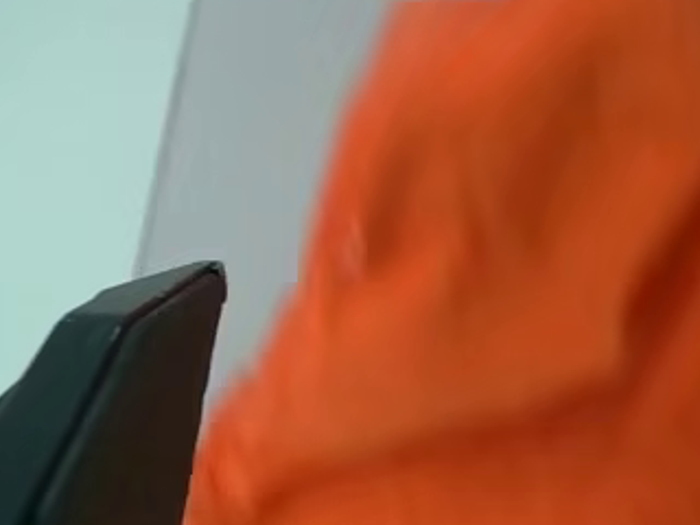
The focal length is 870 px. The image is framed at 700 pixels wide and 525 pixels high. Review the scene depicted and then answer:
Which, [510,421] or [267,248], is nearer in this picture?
[510,421]

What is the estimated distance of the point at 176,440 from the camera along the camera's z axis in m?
0.088

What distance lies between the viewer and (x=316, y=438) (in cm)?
24.5

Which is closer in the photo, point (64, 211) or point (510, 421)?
point (510, 421)

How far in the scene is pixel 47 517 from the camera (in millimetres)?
64

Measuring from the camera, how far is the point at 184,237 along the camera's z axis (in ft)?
1.081

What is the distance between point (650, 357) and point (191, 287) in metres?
0.150

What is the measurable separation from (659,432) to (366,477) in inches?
3.22

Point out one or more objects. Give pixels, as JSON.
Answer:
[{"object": "orange cloth", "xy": [613, 381]}]

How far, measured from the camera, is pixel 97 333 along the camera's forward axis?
0.260 ft

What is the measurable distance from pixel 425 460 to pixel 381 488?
0.050ft

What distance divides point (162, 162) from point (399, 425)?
0.173 metres

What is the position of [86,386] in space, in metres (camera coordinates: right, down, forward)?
(-0.021, 0.010, 0.073)

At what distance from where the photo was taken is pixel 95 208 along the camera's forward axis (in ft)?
1.214

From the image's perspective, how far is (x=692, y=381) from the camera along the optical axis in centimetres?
20.7

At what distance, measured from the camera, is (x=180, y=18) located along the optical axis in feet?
1.318

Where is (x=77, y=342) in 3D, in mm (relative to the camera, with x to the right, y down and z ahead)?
(-24, 7, 78)
